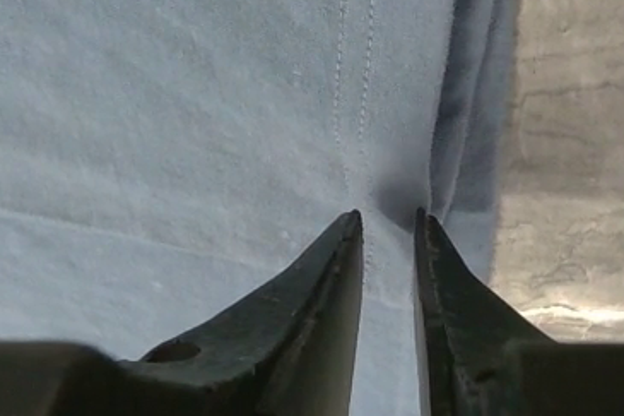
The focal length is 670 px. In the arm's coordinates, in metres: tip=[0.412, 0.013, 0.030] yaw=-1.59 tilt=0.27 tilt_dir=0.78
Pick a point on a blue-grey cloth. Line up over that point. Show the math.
Blue-grey cloth: pixel (178, 16)
Where the gripper would land: (396, 198)
Offset right in the image ≈ -0.046 m
Offset up in the image ≈ 0.042 m
Image right, in the arm's axes = (cos(yaw), sin(yaw)) = (cos(-1.59), sin(-1.59)) = (-0.019, -1.000)
Image up, in the arm's axes = (-sin(yaw), cos(yaw)) = (1.000, -0.019)
Move = offset right × image right + offset up × image up = -0.046 × (-0.019, -1.000) + 0.042 × (1.000, -0.019) = (0.043, 0.045) m
Goal = tip + move = (0.412, 0.013) + (0.043, 0.045) = (0.455, 0.058) m
Length of the move = √(0.043² + 0.045²) = 0.062 m
Lined up before the move (within 0.02 m)? 0.062 ≥ 0.02, so no
